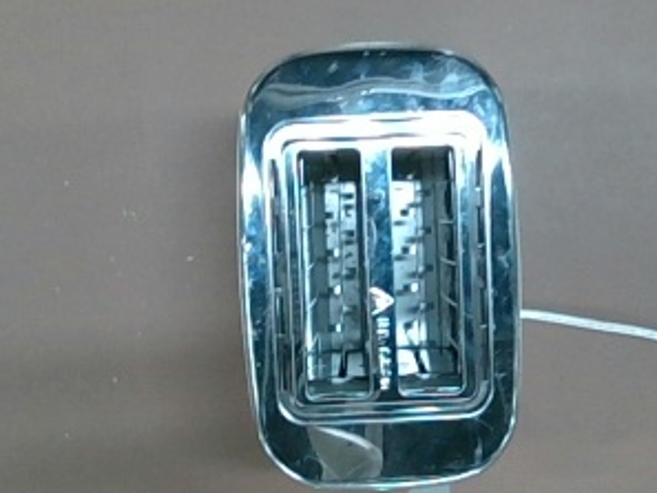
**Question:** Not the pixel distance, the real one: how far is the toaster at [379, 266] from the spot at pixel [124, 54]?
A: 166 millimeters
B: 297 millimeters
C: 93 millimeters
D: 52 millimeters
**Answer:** B

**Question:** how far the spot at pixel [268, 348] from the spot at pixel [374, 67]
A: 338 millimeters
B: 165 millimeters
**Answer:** B

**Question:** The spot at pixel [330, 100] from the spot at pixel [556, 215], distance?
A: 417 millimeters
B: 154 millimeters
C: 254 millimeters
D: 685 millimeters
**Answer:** C

